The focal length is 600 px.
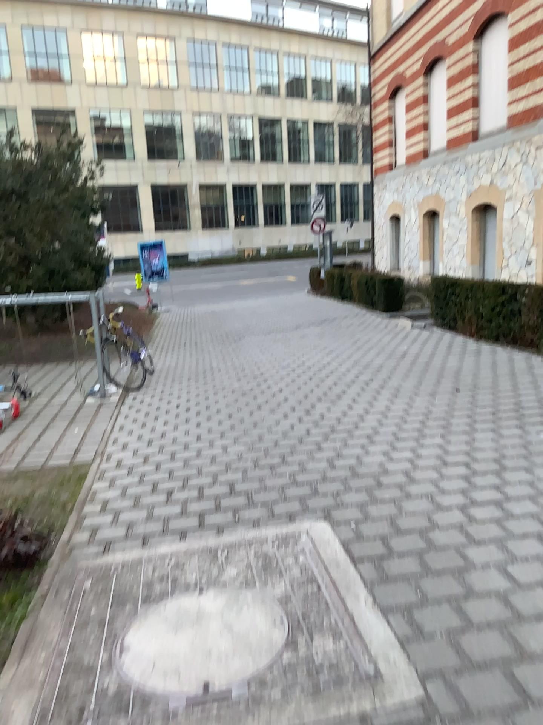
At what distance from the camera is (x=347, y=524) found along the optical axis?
10.3 ft

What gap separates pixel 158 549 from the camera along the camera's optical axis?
3051 millimetres

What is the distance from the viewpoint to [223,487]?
380 centimetres

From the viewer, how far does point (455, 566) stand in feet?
8.71

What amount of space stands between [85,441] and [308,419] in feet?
6.00

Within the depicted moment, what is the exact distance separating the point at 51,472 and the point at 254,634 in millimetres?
2413

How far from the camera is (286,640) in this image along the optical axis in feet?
7.36

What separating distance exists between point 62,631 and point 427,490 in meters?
2.07

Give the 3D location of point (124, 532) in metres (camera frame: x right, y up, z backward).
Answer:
(-0.80, -0.97, -3.29)

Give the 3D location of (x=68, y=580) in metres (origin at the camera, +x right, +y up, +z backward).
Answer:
(-0.95, -1.06, -2.82)

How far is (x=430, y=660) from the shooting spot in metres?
2.07

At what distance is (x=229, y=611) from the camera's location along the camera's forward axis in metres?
2.45

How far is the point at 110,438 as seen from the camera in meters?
4.95

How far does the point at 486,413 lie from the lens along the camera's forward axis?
4699 millimetres

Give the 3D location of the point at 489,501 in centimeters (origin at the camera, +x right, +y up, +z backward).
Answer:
(119, -80, -326)

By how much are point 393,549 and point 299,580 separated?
508mm

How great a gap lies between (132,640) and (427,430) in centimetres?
279
